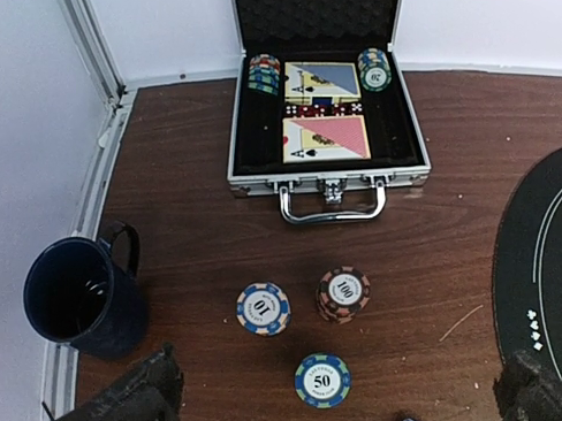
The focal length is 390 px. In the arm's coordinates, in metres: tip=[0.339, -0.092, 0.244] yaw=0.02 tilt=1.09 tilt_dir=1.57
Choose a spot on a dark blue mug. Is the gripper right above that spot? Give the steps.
Dark blue mug: at (81, 296)
Spot straight below the gripper: (325, 416)
Gap right in the picture: about -0.235 m
Gap up in the picture: about 0.080 m
Picture right, in the arm's axes = (cos(yaw), sin(yaw)) = (cos(0.02), sin(0.02)) = (1.000, 0.020)
Picture up, in the arm's axes = (-sin(yaw), cos(yaw)) = (-0.020, 1.000)
Move = gap right * picture right + gap up * picture up = -0.235 * (1.000, 0.020) + 0.080 * (-0.020, 1.000) = (-0.237, 0.075) m
Goal = tip + move = (0.339, -0.092) + (-0.237, 0.075) = (0.102, -0.017) m
Distance to move = sqrt((-0.237)^2 + 0.075^2) = 0.249 m
Lined up (within 0.02 m)? 0.249 >= 0.02, so no
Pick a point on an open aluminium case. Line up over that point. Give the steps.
Open aluminium case: at (325, 138)
Spot straight below the gripper: (325, 416)
Gap right in the picture: about -0.007 m
Gap up in the picture: about 0.273 m
Picture right, in the arm's axes = (cos(yaw), sin(yaw)) = (cos(0.02), sin(0.02)) = (1.000, 0.020)
Picture up, in the arm's axes = (-sin(yaw), cos(yaw)) = (-0.020, 1.000)
Move = gap right * picture right + gap up * picture up = -0.007 * (1.000, 0.020) + 0.273 * (-0.020, 1.000) = (-0.012, 0.273) m
Goal = tip + move = (0.339, -0.092) + (-0.012, 0.273) = (0.327, 0.181) m
Distance to move = sqrt((-0.012)^2 + 0.273^2) = 0.273 m
Already lined up (within 0.02 m)? 0.273 >= 0.02, so no
